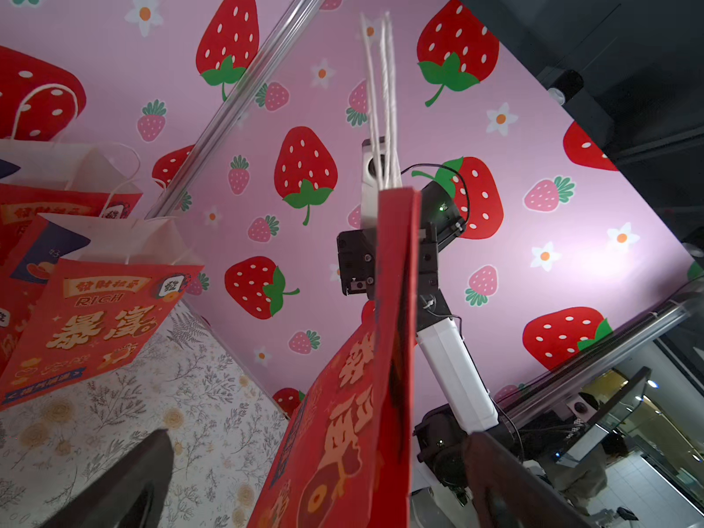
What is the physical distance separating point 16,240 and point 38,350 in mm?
136

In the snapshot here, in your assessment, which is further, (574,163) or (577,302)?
(577,302)

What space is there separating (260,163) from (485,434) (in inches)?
30.45

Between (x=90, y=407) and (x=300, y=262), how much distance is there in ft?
1.61

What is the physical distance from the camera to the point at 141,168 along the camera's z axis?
2.165ft

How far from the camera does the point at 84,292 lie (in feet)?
1.11

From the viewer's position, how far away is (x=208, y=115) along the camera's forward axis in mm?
707

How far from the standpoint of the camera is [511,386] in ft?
2.37

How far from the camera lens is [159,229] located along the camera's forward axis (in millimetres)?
464

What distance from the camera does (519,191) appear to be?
66.3cm

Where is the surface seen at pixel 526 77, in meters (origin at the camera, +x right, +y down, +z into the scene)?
(0.342, -0.347, 0.632)

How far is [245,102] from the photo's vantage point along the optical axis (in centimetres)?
73.1

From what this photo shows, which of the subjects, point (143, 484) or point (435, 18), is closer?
point (143, 484)

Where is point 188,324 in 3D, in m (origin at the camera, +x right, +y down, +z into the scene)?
(-0.426, 0.147, 0.726)

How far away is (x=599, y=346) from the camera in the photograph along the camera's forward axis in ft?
2.24

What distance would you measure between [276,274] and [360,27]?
572 millimetres

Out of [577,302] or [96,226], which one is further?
[577,302]

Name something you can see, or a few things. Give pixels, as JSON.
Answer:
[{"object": "bag", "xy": [350, 412]}]
